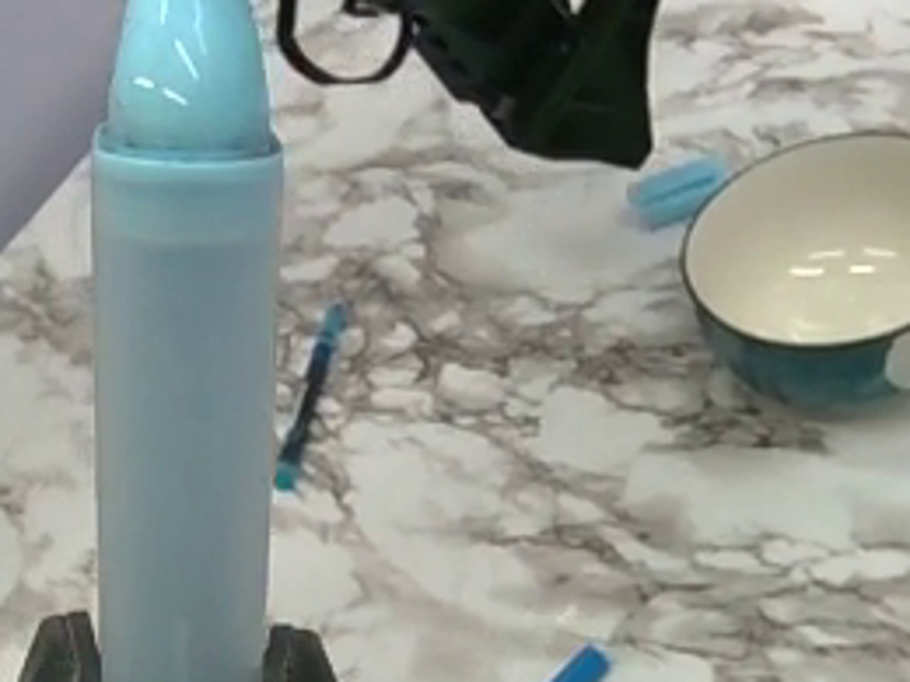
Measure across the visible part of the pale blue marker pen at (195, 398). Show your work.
Physical size: about 1.4 cm
Endpoints: (96, 398), (271, 398)
Apparent size = 271 - 96 = 175 px
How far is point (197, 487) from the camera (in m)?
0.107
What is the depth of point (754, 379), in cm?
52.5
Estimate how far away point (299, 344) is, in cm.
70.4
